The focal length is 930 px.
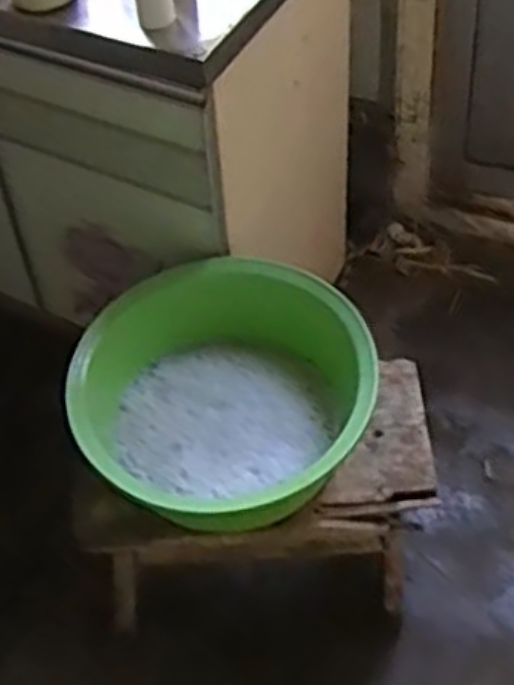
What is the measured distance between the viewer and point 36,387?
161.0 cm

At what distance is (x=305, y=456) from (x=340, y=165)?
578 millimetres

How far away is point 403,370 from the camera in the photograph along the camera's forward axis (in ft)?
4.20

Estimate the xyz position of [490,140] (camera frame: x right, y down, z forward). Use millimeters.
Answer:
(429, -369, 1674)

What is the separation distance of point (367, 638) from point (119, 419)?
46.6 cm

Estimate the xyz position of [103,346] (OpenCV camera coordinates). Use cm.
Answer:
(-19.6, 0.4, 119.7)

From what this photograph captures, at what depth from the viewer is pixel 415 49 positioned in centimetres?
153.2

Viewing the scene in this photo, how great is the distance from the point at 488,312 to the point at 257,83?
0.75 meters

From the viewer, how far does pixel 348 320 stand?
3.937 feet

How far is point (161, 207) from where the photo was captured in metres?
1.34

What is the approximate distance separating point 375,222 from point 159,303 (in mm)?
694

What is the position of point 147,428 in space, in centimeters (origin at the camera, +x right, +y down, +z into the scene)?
(-14.0, 10.7, 122.4)

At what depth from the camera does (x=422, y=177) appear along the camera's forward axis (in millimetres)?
1723

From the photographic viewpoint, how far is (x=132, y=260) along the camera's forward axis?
4.682 feet

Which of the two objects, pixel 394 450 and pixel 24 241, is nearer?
pixel 394 450

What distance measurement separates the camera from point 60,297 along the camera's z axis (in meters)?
1.56

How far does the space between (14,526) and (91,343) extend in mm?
514

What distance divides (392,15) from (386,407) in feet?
2.19

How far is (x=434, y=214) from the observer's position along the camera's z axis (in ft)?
5.77

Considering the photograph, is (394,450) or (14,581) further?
(14,581)
